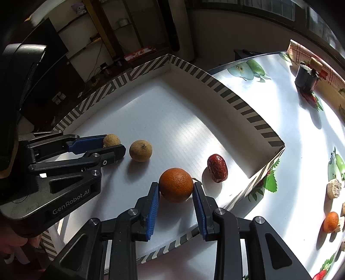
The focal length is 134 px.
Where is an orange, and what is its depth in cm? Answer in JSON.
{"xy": [176, 185], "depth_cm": 10.8}
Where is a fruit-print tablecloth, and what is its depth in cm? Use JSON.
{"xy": [269, 103], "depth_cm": 16.7}
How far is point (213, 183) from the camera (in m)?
0.131
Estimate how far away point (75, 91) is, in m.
1.281
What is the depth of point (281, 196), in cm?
11.1
